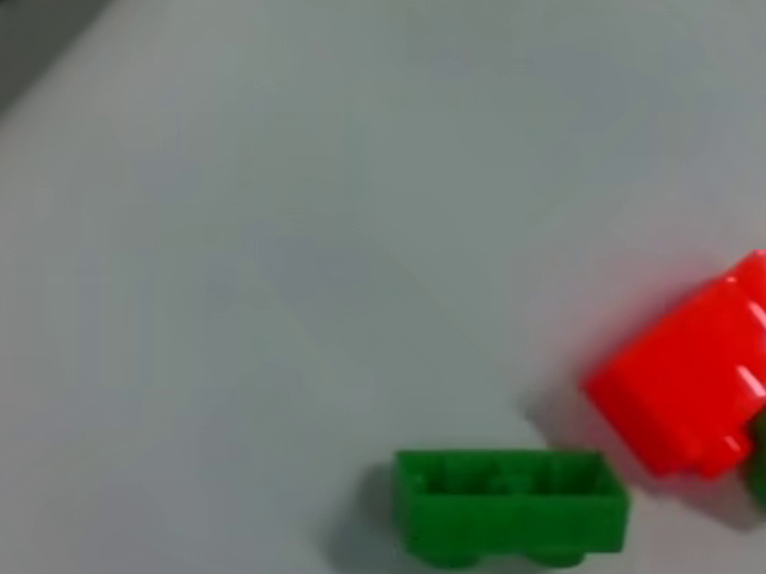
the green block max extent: 3 centimeters
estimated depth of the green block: 18 centimeters
